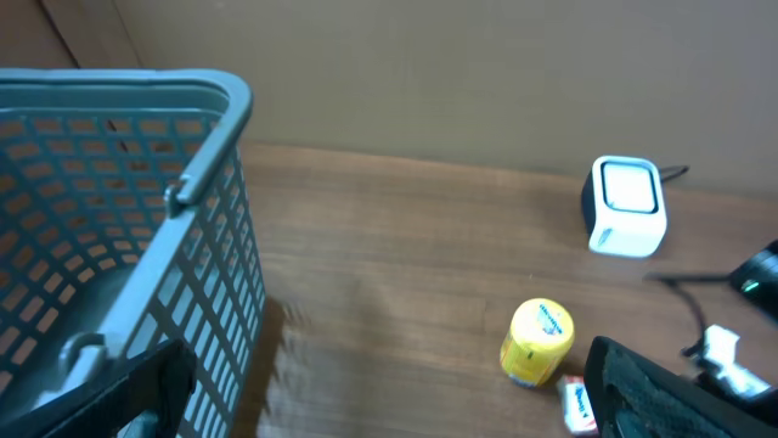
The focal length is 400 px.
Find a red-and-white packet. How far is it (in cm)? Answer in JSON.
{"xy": [576, 406], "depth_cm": 37.9}
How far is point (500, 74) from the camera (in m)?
0.597
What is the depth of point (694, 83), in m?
0.550
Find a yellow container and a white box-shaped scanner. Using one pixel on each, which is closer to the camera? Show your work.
Yellow container: at (541, 333), depth: about 36.5 cm
White box-shaped scanner: at (623, 198), depth: about 53.4 cm
Depths: 36.5 < 53.4
Answer: yellow container
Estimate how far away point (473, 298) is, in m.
0.507
